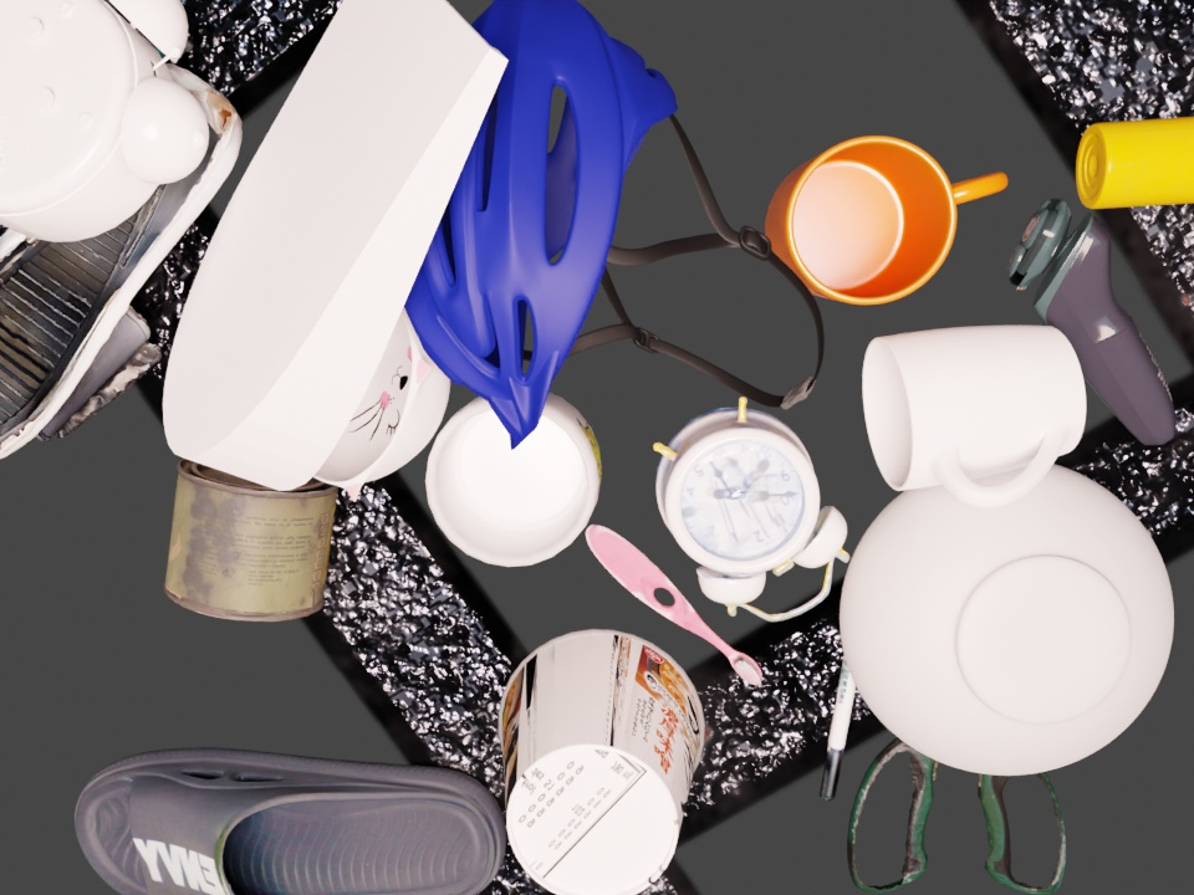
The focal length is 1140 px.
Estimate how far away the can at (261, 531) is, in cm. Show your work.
Opposite edges: (170, 535), (329, 556)
Actual span: about 9.0 cm
Apparent span = sqrt((329 - 170)^2 + (556 - 535)^2) = 160 px
Depth = focal length * actual span / apparent span = 1140 * 9.0 / 160 = 64.1 cm
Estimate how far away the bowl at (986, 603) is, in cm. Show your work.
Opposite edges: (839, 622), (1174, 622)
Actual span: about 17.8 cm
Apparent span = 1174 - 839 = 335 px
Depth = focal length * actual span / apparent span = 1140 * 17.8 / 335 = 60.6 cm
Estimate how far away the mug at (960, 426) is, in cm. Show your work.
Opposite edges: (863, 412), (1086, 412)
Actual span: about 11.4 cm
Apparent span = 1086 - 863 = 223 px
Depth = focal length * actual span / apparent span = 1140 * 11.4 / 223 = 58.3 cm
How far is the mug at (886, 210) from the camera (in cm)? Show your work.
Opposite edges: (778, 187), (1007, 187)
Actual span: about 11.5 cm
Apparent span = 1007 - 778 = 229 px
Depth = focal length * actual span / apparent span = 1140 * 11.5 / 229 = 57.2 cm
